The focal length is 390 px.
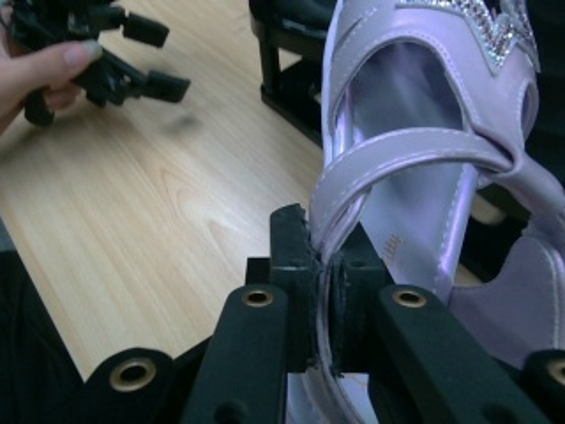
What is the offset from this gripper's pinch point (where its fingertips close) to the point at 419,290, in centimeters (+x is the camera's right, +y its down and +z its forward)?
(1.9, 0.9, -3.9)

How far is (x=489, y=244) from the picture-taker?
0.836 ft

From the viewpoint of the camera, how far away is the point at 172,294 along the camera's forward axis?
266 mm

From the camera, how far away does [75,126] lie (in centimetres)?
36.2

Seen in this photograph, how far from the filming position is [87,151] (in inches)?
13.54

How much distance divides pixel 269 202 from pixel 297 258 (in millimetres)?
221

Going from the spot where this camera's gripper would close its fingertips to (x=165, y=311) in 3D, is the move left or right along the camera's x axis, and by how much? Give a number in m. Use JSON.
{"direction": "left", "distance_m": 0.087}

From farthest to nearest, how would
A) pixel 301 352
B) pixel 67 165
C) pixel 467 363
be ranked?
pixel 67 165
pixel 301 352
pixel 467 363

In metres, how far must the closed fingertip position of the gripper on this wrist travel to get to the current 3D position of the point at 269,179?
0.204

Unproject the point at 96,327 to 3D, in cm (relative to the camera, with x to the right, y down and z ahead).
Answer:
(-12.5, 7.8, 25.5)

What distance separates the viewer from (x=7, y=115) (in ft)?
0.986

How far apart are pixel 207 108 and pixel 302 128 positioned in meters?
0.098

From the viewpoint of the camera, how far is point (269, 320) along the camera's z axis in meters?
0.065

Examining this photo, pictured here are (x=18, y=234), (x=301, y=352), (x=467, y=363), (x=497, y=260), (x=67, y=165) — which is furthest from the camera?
(x=67, y=165)

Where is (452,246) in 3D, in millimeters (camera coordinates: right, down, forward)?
(54, 11, 121)

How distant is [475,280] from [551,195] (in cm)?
19.1

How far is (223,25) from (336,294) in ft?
1.401

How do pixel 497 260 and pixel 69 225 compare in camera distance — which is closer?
pixel 497 260

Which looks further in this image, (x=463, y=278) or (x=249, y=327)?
(x=463, y=278)

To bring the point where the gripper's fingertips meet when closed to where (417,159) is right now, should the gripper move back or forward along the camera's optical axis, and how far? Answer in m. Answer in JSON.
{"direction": "back", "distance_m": 0.032}

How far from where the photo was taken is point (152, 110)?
1.204ft

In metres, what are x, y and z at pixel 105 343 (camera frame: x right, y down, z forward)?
(-0.116, 0.086, 0.249)

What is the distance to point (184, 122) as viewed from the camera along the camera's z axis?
35.5 centimetres

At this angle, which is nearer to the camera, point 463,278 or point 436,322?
point 436,322

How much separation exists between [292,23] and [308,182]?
11.6 centimetres

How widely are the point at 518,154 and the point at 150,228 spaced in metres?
0.261

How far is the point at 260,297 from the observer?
2.87 inches
